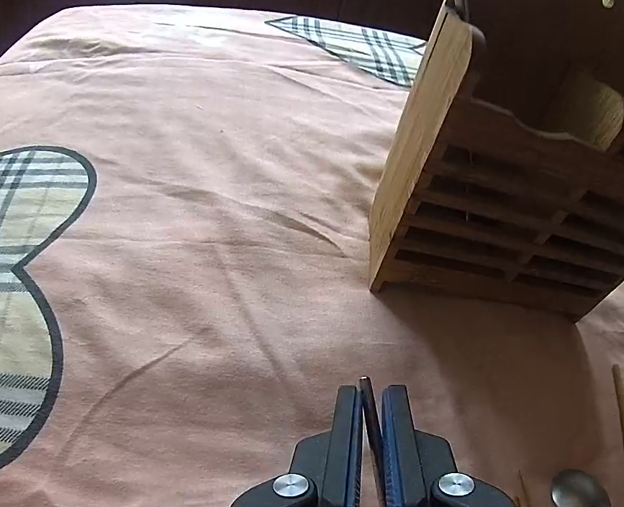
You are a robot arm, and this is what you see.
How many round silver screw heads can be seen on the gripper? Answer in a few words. Two screw heads.
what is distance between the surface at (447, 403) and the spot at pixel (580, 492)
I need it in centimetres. 9.3 centimeters.
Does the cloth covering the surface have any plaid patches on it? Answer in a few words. Yes, it does.
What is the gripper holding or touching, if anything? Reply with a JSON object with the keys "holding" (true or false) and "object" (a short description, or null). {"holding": true, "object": "thin dark rod or handle"}
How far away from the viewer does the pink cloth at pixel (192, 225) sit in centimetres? 24.6 centimeters.
